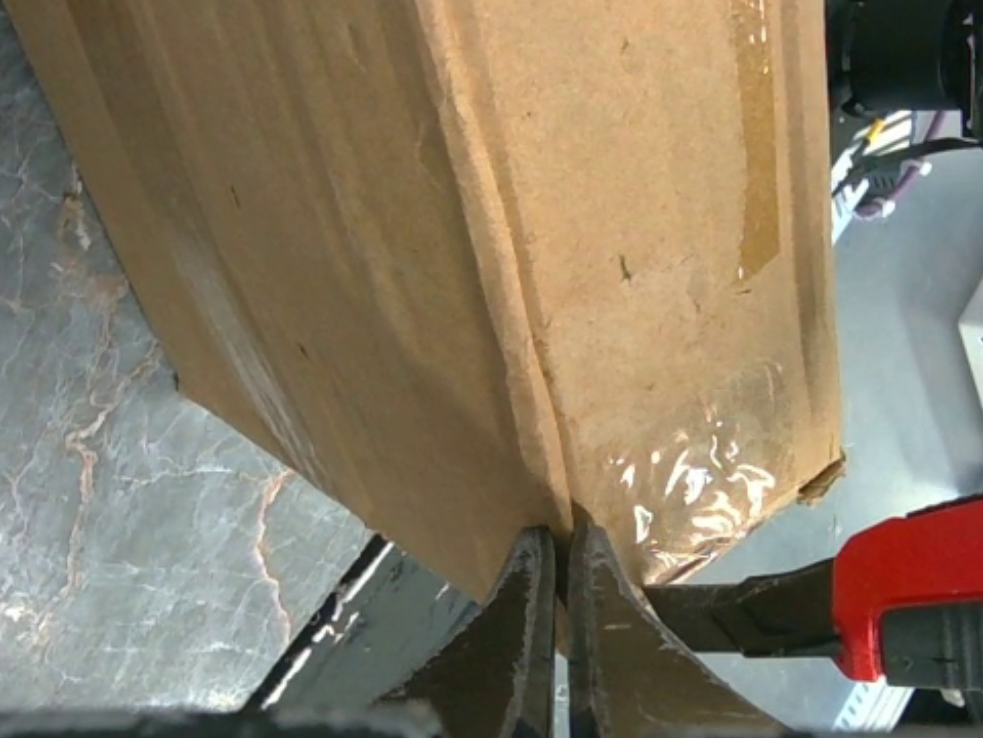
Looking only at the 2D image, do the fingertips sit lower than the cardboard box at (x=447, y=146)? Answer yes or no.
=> yes
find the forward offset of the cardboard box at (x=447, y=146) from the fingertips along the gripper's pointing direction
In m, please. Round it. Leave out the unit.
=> 0.02
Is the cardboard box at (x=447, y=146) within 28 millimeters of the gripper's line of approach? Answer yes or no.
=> no
